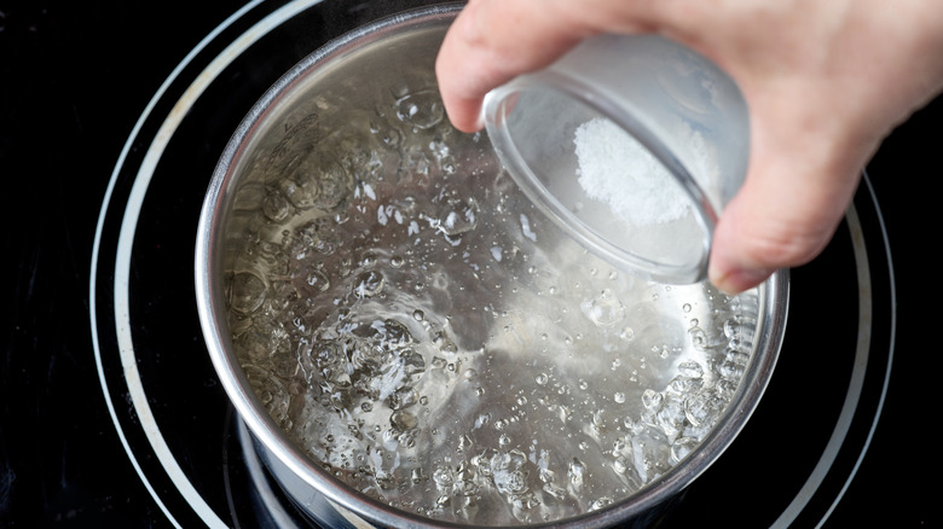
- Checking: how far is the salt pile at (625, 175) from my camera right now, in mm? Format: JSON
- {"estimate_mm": 256}
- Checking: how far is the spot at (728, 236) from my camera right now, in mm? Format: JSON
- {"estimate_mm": 214}
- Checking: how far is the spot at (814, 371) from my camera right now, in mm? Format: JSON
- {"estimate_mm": 300}
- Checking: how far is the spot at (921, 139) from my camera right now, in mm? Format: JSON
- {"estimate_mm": 319}
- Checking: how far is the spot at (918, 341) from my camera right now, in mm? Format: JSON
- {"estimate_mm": 305}
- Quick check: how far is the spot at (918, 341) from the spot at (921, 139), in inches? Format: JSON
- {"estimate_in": 2.1}
